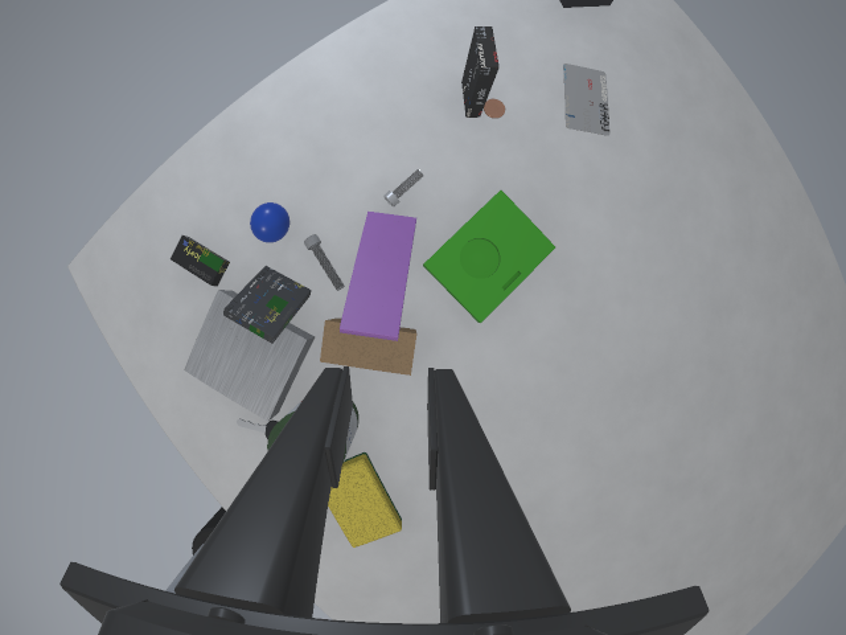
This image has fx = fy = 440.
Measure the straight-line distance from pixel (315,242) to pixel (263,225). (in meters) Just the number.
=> 0.053
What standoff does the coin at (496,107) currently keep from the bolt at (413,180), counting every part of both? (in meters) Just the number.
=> 0.099
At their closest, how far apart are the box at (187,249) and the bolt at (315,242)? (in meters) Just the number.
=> 0.084
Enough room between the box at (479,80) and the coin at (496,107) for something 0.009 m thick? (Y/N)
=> N
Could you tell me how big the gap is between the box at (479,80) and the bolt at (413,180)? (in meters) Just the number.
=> 0.080
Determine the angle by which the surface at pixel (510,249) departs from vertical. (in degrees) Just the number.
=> 90
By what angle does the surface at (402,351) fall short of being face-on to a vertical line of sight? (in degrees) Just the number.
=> 0
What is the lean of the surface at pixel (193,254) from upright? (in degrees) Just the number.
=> 90
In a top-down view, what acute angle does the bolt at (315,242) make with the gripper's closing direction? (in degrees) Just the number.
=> 57
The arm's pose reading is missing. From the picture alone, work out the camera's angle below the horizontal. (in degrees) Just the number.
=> 88
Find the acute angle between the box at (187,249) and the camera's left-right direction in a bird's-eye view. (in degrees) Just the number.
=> 29
